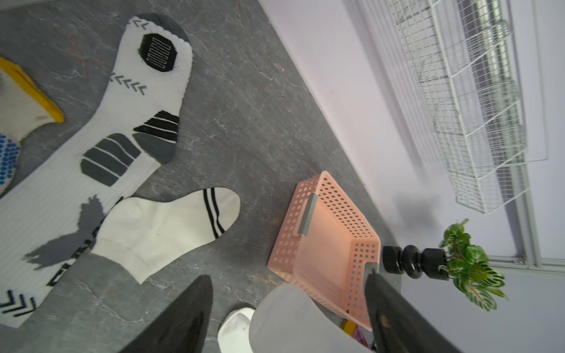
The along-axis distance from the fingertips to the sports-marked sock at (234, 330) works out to 4.4 inches.
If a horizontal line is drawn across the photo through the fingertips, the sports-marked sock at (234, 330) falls below it.
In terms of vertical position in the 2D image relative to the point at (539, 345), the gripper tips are further up.
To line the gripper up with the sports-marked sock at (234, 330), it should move 3.1 inches to the left and 10.1 inches down.
